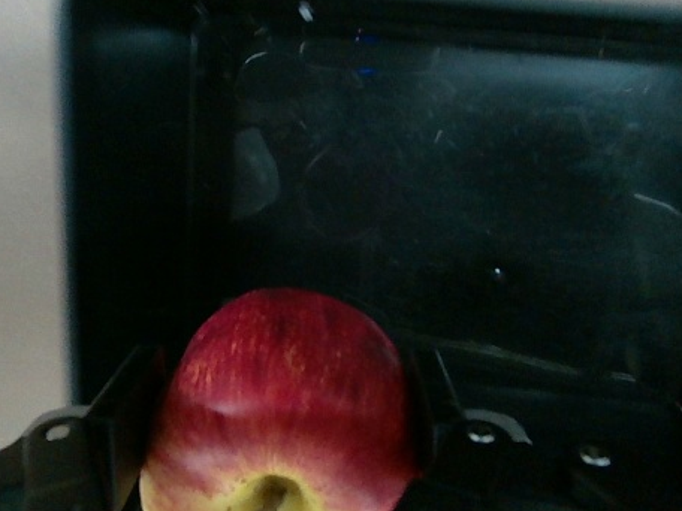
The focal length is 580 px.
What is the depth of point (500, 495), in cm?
9.7
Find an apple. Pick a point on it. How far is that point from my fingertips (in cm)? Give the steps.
Where the fingertips would meet: at (285, 392), depth ≈ 16.4 cm
Apple: at (284, 425), depth ≈ 12.3 cm
Ahead = object depth - fingertip depth = 12.3 - 16.4 = -4.1 cm
Right of the fingertips ≈ 0.2 cm
Down from the fingertips ≈ -0.8 cm
Distance = sqrt(ahead^2 + right^2 + down^2) = sqrt((-4.1)^2 + 0.2^2 + (-0.8)^2) = 4.2 cm
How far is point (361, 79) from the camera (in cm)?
26.4
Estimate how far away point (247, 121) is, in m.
0.273
